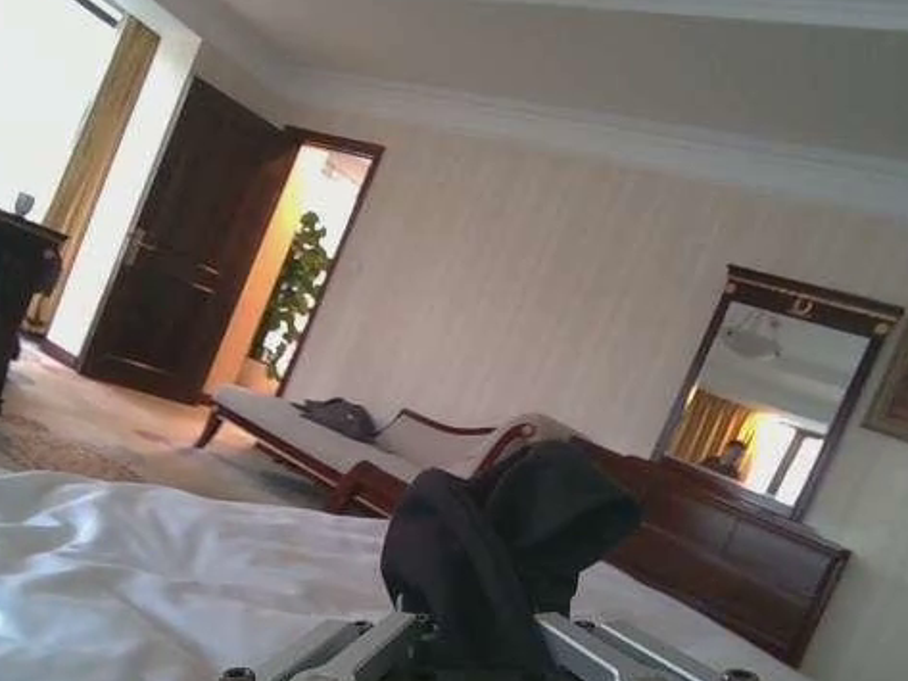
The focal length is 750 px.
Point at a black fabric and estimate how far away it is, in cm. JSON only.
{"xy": [338, 413], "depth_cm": 422.7}
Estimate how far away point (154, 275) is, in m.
4.87
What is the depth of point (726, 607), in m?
2.91
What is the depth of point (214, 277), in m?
5.23
